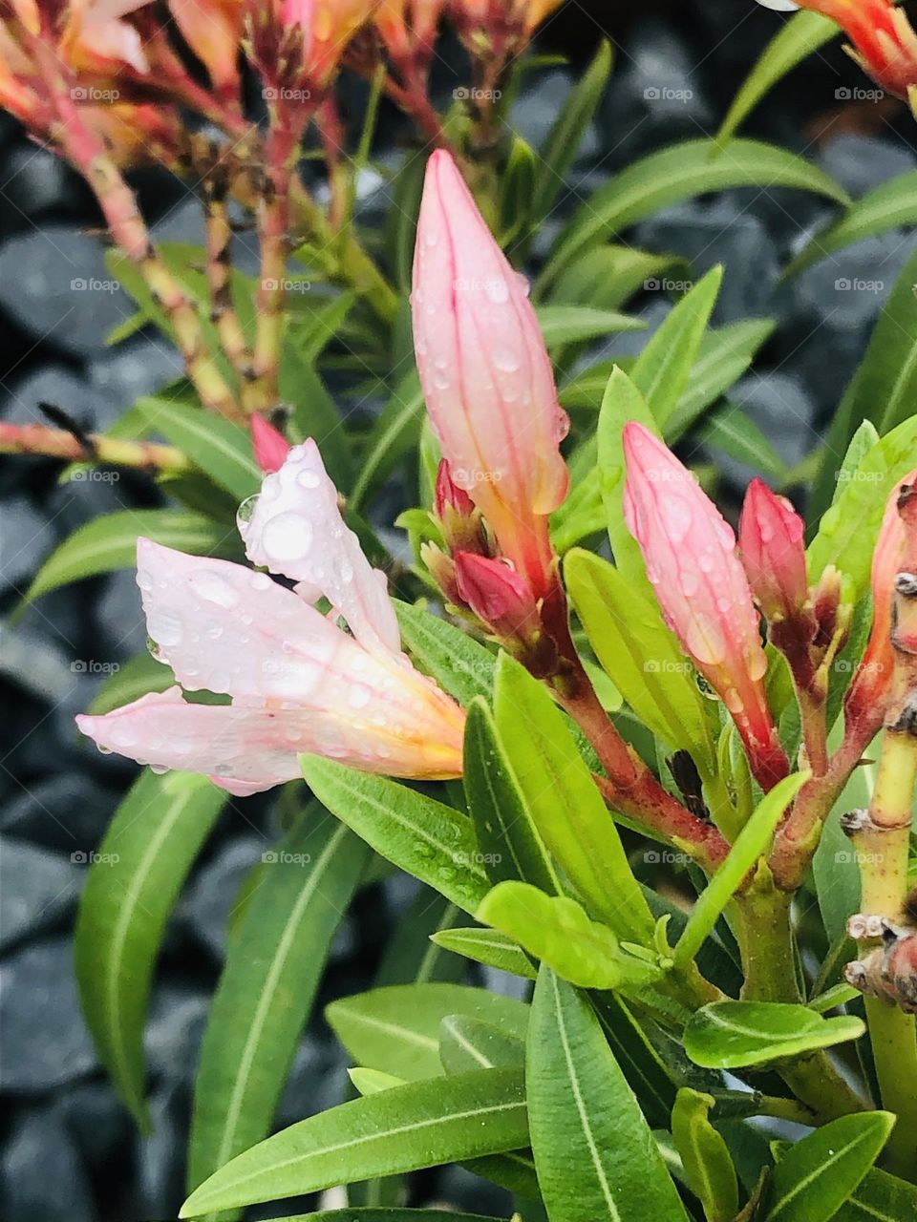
wondering how long the pink flower bud located at (488,374) is
=> 4.0 centimetres.
How wide must the gripper open to fit around the pink flower bud located at (488,374)?
=> 1.1 centimetres.
how big is the flower petal located at (265,742) lengthwise
=> 3.5 centimetres.
For my lab report, what is the width of the green stem located at (785,986)?
=> 0.5 centimetres.
